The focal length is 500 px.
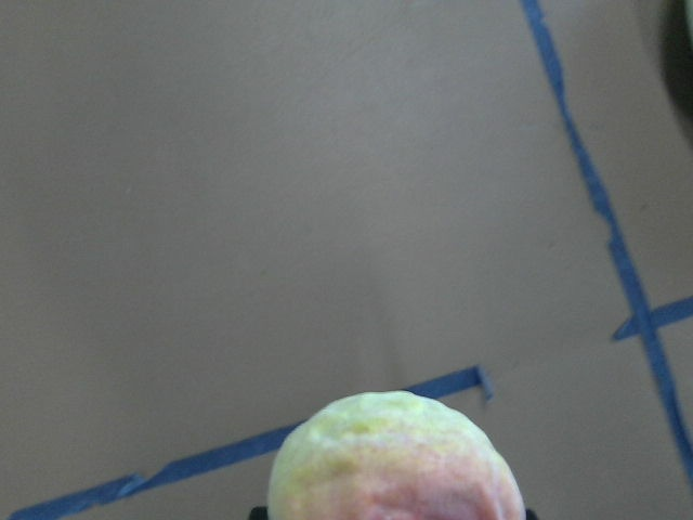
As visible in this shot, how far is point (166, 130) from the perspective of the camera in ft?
0.92

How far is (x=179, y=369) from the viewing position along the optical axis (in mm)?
261

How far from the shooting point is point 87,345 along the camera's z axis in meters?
0.26

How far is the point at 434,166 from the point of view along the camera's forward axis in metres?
0.28

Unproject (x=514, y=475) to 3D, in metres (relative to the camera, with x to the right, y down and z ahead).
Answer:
(0.084, 0.110, 0.253)

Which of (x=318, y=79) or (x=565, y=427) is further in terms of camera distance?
(x=318, y=79)

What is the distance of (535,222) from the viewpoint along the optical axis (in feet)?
0.89

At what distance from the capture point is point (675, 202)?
273 millimetres

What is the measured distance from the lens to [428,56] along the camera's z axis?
0.933 ft

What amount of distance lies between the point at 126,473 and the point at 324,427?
0.14 metres

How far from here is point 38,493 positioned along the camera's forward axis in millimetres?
253

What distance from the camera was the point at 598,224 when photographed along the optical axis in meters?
0.27

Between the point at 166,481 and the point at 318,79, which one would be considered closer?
the point at 166,481

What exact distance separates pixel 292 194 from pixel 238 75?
3.00 inches

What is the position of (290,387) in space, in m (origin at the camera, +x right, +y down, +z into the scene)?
(-0.030, 0.067, 0.260)

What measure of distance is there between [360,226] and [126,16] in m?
0.18

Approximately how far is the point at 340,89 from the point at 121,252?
5.90 inches

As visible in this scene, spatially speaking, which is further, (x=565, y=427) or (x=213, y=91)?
(x=213, y=91)

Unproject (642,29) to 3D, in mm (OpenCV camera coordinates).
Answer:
(169, -131, 286)

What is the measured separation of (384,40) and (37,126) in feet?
0.66

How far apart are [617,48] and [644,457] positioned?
0.22 meters
